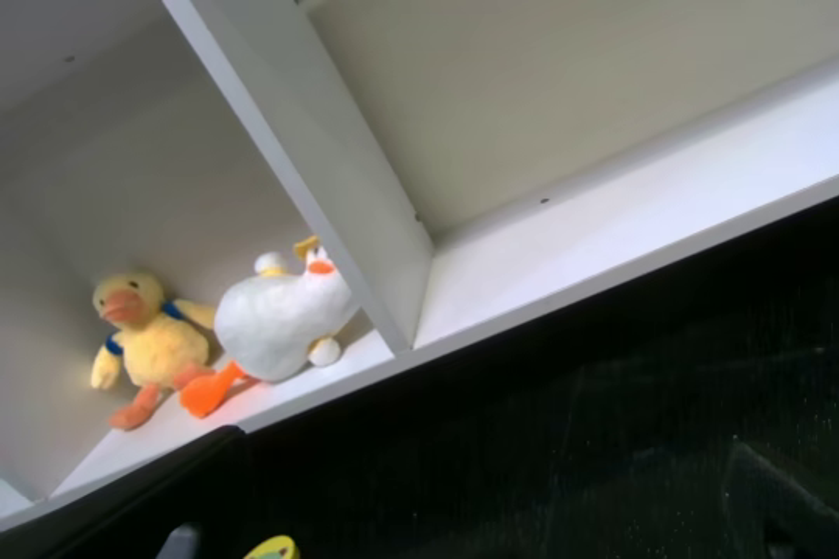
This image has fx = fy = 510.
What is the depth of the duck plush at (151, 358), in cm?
47.0
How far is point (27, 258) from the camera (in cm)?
44.8
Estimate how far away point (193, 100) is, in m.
0.419
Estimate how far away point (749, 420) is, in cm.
28.7
